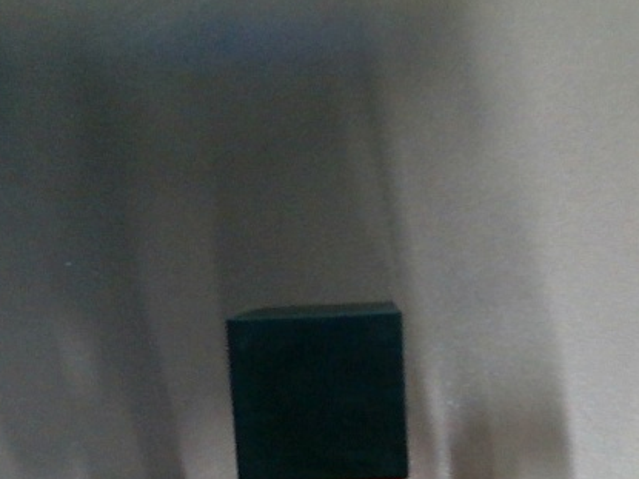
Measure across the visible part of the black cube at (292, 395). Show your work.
True size ≈ 3.2 cm
Edge pixels: (233, 398), (402, 390)
Apparent size = √((402 − 233)² + (398 − 390)²) = 169 px
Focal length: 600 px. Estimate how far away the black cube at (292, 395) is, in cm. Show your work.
Distance from the camera = focal length × true size / apparent size = 600 × 3.2 / 169 = 11.4 cm
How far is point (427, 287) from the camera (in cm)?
15.4
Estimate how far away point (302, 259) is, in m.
0.153
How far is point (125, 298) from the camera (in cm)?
15.4
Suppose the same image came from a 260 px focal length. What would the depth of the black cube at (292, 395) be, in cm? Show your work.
Distance from the camera = focal length × true size / apparent size = 260 × 3.2 / 169 = 4.9 cm
